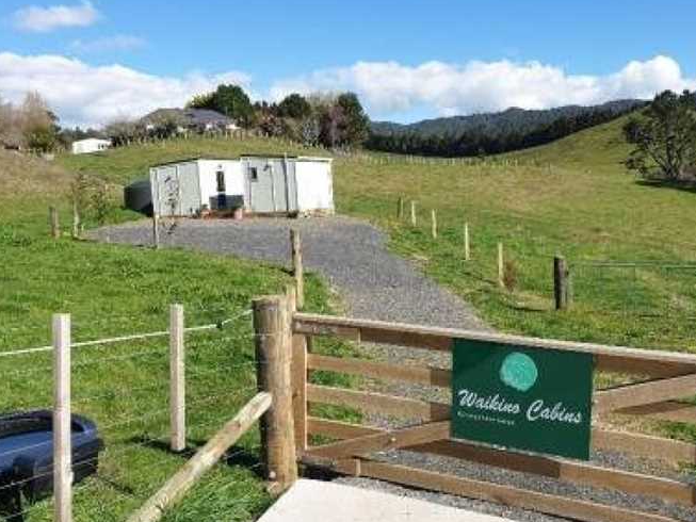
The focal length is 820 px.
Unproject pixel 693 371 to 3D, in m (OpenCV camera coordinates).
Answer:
(2.63, 0.84, 6.12)

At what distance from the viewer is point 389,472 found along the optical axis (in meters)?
7.83

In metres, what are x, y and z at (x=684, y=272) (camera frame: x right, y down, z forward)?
(13.03, 0.43, 31.07)

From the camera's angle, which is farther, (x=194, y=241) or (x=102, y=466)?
(x=194, y=241)

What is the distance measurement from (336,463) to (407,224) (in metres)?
31.0

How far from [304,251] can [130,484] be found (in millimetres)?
20091

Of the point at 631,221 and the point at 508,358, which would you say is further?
the point at 631,221

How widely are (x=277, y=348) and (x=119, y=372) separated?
4778 millimetres

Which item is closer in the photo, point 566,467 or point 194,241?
point 566,467

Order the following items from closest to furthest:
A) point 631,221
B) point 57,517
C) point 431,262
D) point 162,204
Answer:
point 57,517 < point 431,262 < point 162,204 < point 631,221

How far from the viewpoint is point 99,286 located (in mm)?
18688

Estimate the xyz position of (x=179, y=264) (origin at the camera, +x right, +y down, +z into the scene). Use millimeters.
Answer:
(-4457, 98, 21948)

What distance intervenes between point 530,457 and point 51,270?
1637 cm

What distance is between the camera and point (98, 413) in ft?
33.4

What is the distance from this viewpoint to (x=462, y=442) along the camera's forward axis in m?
7.26

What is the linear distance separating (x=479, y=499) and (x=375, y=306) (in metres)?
11.3

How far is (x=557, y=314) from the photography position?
18864 millimetres

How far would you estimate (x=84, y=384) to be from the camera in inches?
439

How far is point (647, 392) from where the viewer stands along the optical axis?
628cm

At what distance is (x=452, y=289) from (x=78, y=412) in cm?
1295

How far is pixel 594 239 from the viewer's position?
42.0 metres

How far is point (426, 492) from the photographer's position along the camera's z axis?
772 cm

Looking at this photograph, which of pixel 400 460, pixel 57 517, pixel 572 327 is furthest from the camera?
pixel 572 327
